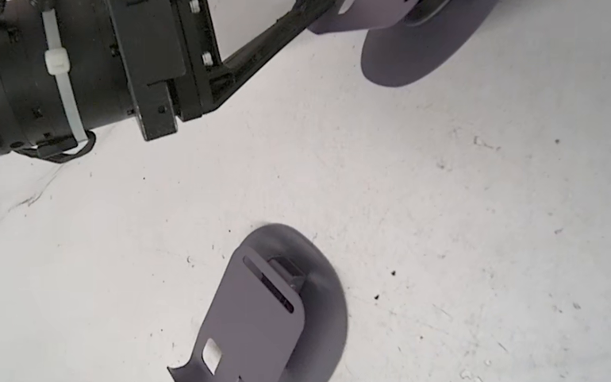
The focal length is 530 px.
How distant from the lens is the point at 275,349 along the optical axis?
252 mm

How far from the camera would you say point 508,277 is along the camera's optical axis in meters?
0.21

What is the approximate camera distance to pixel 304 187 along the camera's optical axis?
0.27 metres

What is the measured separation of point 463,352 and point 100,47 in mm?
177

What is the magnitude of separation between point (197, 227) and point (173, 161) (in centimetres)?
4.9

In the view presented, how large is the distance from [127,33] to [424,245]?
0.14 m

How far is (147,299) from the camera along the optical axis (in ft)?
1.15

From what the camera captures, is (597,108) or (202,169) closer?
(597,108)

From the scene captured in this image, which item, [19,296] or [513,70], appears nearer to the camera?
[513,70]

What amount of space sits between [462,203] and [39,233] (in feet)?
1.29

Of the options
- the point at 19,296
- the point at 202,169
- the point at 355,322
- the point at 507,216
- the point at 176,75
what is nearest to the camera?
the point at 176,75

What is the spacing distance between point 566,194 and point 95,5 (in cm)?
17.9

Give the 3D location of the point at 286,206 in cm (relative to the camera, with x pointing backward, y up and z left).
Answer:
(-28.1, -0.8, 1.2)

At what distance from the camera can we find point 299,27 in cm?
24.3

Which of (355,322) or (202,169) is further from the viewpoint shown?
(202,169)

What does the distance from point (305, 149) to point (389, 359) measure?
10.1 cm

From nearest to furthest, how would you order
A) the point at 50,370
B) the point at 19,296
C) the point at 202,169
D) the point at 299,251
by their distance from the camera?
the point at 299,251
the point at 202,169
the point at 50,370
the point at 19,296

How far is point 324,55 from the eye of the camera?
0.892 feet

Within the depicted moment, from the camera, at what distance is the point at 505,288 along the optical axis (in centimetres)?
21.2

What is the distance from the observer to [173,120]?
0.19 m

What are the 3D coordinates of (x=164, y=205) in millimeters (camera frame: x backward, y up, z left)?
(-345, -9, 96)

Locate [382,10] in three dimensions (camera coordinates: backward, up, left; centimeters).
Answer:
(-21.1, 6.5, -2.7)

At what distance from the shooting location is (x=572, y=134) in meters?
0.20
